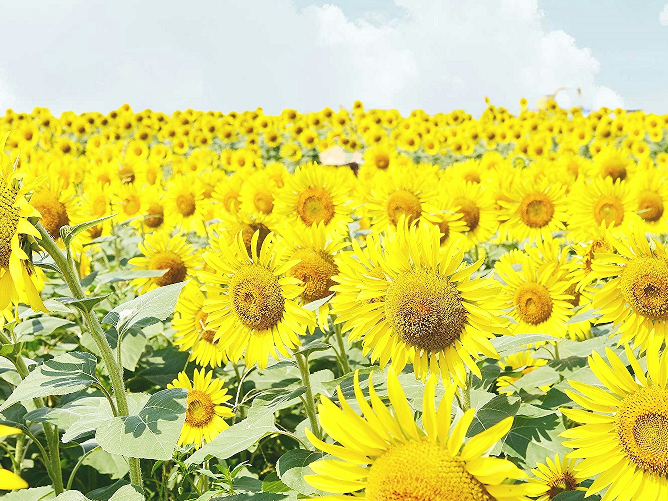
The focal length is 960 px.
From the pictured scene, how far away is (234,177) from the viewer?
644cm

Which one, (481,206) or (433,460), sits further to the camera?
(481,206)

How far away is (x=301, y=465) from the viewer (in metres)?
3.20

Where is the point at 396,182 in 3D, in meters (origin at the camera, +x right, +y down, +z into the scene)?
(0.31, -0.36, 5.05)

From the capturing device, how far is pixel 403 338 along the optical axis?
10.4 ft

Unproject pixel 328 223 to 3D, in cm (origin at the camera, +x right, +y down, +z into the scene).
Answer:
(-3, -13, 462)

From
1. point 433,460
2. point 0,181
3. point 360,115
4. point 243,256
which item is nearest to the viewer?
point 433,460

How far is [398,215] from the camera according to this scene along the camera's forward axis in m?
4.85

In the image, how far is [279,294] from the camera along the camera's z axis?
11.4ft

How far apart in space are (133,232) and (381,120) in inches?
396

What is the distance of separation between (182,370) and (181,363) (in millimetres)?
107

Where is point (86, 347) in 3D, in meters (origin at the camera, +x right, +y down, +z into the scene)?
(-0.87, 0.34, 3.32)

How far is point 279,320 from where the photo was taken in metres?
3.53

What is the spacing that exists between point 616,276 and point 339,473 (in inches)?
90.2

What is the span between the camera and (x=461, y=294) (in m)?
3.17

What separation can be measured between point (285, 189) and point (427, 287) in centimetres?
181

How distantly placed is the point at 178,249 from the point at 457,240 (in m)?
2.04

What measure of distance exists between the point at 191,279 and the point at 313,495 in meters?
1.41

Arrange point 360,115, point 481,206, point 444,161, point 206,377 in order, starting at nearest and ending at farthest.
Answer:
point 206,377 < point 481,206 < point 444,161 < point 360,115

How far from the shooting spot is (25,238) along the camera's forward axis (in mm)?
2516

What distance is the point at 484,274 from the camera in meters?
4.65

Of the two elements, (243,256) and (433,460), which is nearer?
(433,460)

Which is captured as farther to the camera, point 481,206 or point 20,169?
point 481,206
